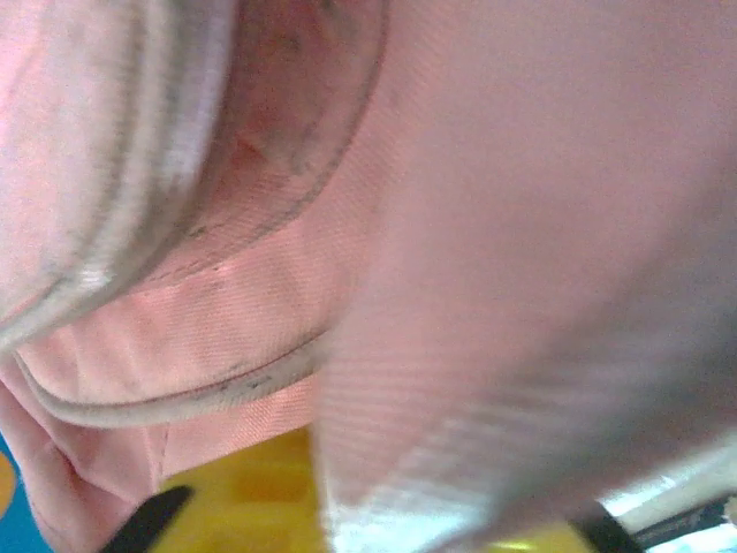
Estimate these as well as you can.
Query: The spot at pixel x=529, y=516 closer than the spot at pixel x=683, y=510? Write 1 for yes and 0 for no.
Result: 1
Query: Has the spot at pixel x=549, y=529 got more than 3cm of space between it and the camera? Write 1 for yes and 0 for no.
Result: 1
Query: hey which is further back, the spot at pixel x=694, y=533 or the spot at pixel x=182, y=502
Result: the spot at pixel x=694, y=533
